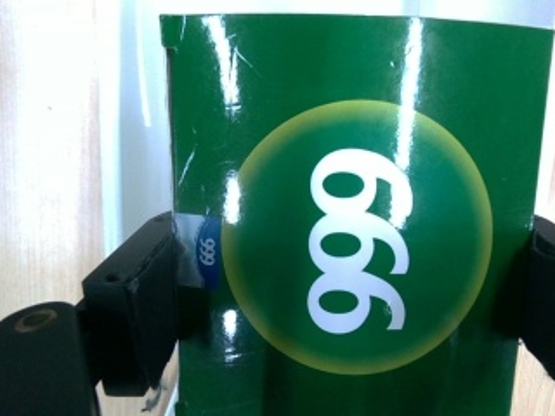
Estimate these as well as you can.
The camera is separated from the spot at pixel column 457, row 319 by 75 millimeters.
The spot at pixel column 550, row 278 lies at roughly 69 millimeters from the camera.
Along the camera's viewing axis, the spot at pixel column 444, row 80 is 67 millimeters out.
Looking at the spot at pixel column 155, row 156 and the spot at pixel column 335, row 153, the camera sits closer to the spot at pixel column 335, row 153.
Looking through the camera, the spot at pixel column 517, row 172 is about 71 millimeters away.
